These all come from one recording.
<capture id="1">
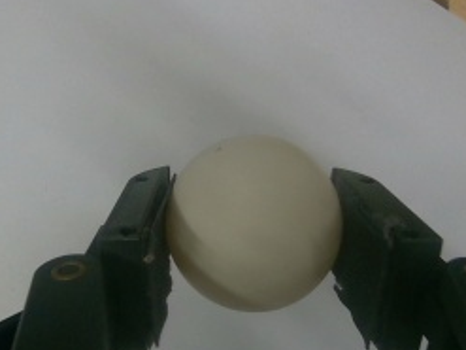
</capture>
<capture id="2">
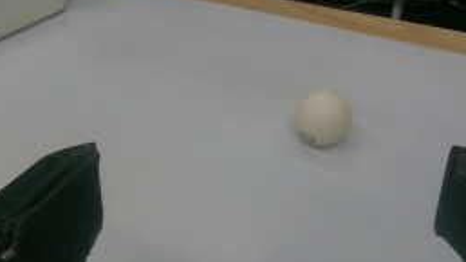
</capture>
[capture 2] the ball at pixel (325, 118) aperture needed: 3.9cm.
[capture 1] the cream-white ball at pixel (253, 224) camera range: 8.3cm.
